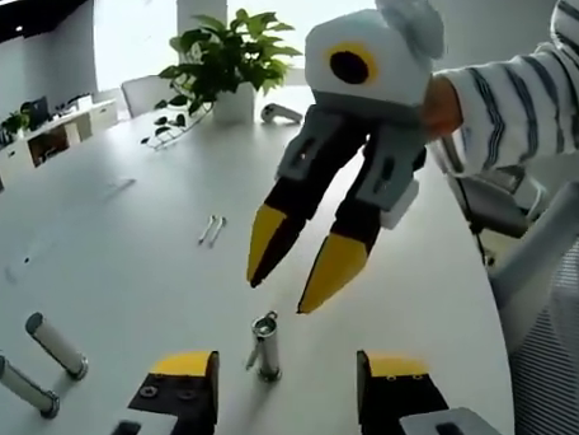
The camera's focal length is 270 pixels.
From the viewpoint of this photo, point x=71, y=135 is 235.8 centimetres away.
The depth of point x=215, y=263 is 26.7 centimetres.
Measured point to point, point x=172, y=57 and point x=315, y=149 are 319.2 centimetres apart.
